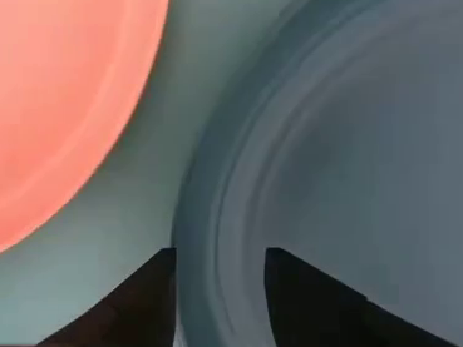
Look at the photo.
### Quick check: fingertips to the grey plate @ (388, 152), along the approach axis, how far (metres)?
Around 0.039m to go.

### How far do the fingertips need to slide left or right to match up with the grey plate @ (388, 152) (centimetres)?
My estimate is 6.1cm right.

